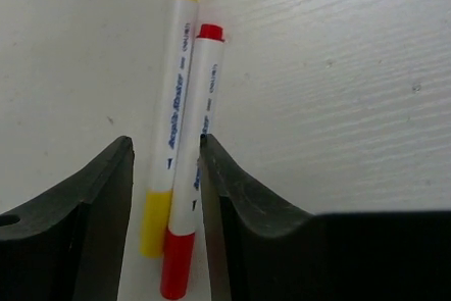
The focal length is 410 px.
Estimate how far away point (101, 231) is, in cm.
9.0
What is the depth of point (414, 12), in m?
0.162
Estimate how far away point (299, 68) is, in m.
0.173
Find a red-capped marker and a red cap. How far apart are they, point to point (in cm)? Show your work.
Red-capped marker: pixel (209, 43), depth ≈ 17.8 cm
Red cap: pixel (180, 246), depth ≈ 17.7 cm
Difference in the image plane ≈ 9.0 cm
Depth difference = 17.8 − 17.7 = 0.1 cm
Straight-line distance = √(difference in the image plane² + depth difference²) = √(9.0² + 0.1²) = 9.0 cm
